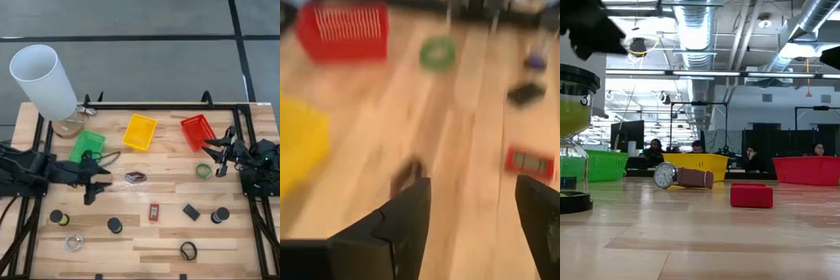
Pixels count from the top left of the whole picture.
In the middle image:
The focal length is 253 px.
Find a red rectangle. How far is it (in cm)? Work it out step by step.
Position in the image: (530, 162)
Endpoints: (506, 157), (553, 170)
Size in pixels = sqrt((553 - 506)^2 + (170 - 157)^2) = 49 px
True size ≈ 6.3 cm
Distance from the camera = focal length * true size / size in pixels = 253 * 6.3 / 49 = 32.5 cm
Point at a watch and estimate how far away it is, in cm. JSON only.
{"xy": [407, 175], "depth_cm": 32.3}
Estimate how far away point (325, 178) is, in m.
0.311
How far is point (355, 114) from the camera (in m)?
0.381
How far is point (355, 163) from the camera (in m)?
0.329
